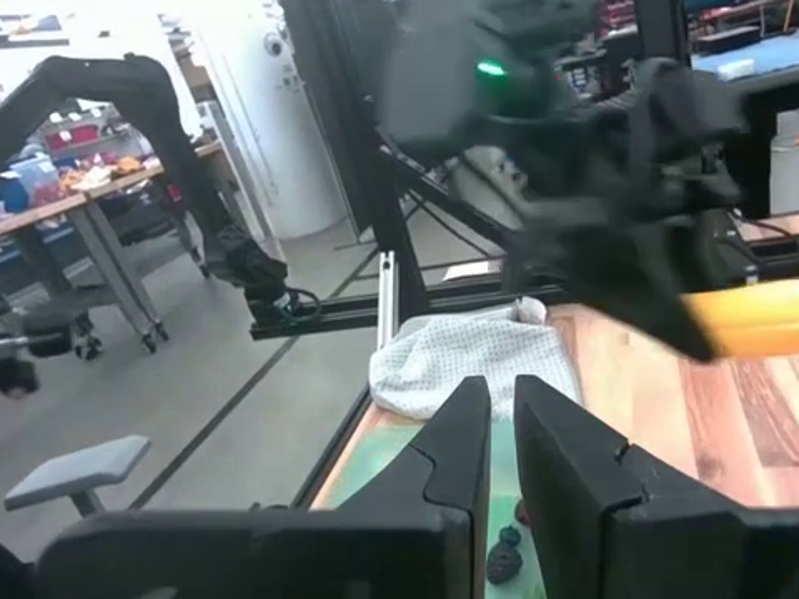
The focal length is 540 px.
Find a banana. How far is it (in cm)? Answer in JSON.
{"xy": [768, 316], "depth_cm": 26.0}
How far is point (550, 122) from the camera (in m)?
0.293
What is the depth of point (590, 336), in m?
0.607
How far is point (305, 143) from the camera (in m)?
4.172
